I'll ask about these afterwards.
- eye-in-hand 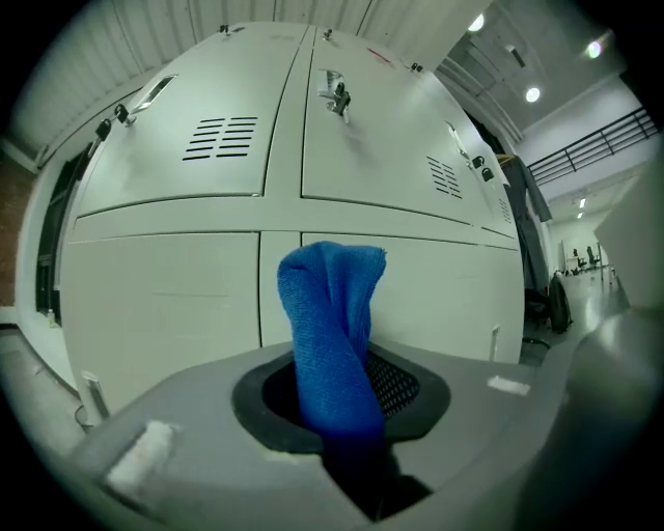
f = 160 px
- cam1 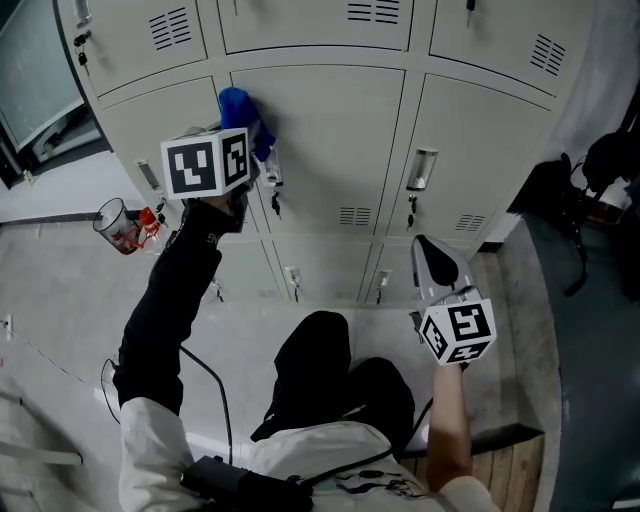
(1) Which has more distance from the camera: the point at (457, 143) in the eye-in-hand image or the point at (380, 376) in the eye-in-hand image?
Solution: The point at (457, 143) in the eye-in-hand image, I'd say.
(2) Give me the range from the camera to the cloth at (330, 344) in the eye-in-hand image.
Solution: I'd say 6.9 centimetres.
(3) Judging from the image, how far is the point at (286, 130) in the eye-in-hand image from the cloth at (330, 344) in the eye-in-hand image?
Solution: Around 16.9 centimetres, point to point.
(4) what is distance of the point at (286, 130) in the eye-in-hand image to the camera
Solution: 11.2 centimetres or so.
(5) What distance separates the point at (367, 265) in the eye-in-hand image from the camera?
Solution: Depth: 9.0 centimetres.
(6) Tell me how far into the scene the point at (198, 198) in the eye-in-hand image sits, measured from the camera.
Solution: 8.7 centimetres.
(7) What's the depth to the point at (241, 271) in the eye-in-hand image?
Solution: Roughly 9.3 centimetres.
